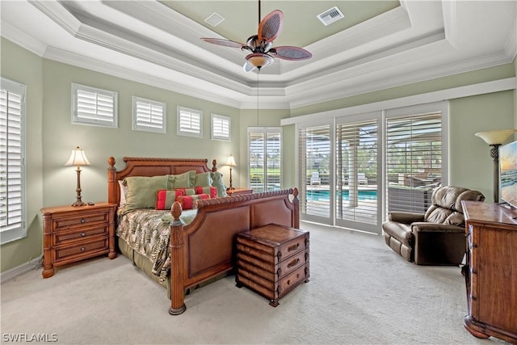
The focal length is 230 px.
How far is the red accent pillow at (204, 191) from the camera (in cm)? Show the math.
Edge pixels: (195, 192), (217, 192)
Real size ≈ 36.7 cm
Size in pixels = 217 − 195 = 22 px
Distance = focal length × real size / size in pixels = 230 × 36.7 / 22 = 383.7 cm
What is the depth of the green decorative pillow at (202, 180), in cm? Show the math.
Edge pixels: (194, 179), (212, 179)
Real size ≈ 32.3 cm
Size in pixels = 212 − 194 = 18 px
Distance = focal length × real size / size in pixels = 230 × 32.3 / 18 = 412.7 cm
